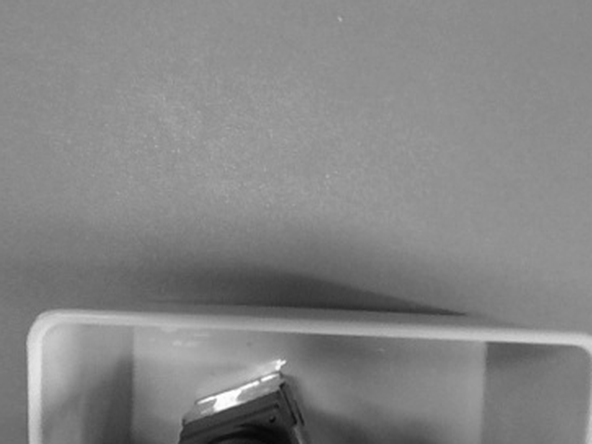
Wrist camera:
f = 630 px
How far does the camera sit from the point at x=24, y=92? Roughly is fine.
Its depth is about 22 centimetres.

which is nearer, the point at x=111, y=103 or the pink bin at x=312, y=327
It's the pink bin at x=312, y=327.

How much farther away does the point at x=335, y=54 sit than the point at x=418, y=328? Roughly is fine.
6 centimetres, approximately.

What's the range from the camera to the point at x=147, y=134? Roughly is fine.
22 centimetres or so.

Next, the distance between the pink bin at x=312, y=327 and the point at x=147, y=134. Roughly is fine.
It comes to 10 centimetres.

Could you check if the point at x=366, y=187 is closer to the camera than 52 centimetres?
Yes

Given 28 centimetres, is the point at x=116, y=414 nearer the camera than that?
Yes

